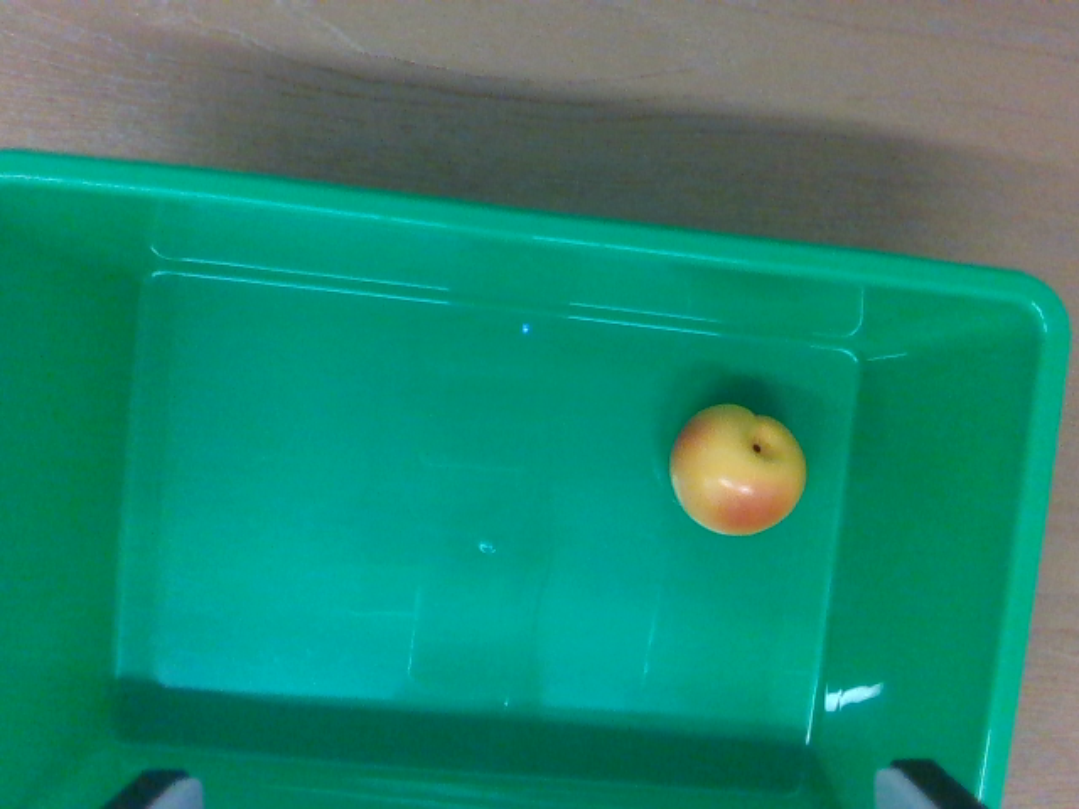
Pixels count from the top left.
[request] How much is the width of the yellow-orange peach at (737,469)? (Unit: m) Digits only.
[reply] 0.060
[request] I'd like to know which is nearer the camera: the green plastic bin at (506,219) or the yellow-orange peach at (737,469).
[reply] green plastic bin
